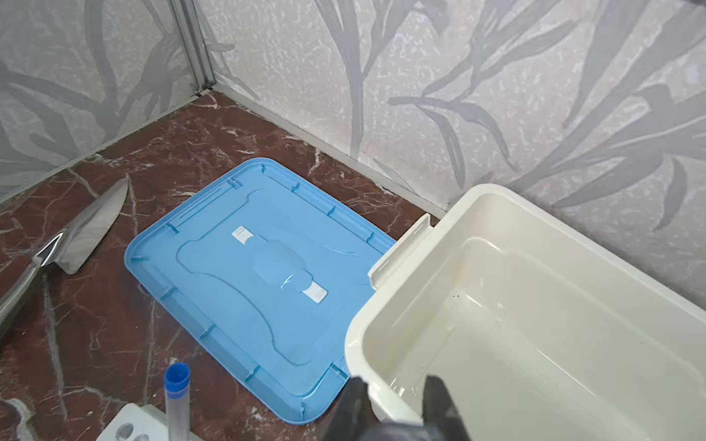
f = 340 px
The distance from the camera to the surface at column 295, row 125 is 27.0 in.
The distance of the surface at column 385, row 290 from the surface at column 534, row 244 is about 7.2 in.
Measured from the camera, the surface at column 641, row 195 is 14.6 in away.
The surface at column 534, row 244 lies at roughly 13.9 in from the camera.
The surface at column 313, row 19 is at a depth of 20.4 in.
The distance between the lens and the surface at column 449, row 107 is 18.3 in.
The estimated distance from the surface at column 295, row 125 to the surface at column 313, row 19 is 8.3 in.
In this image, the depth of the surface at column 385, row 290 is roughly 11.3 in.
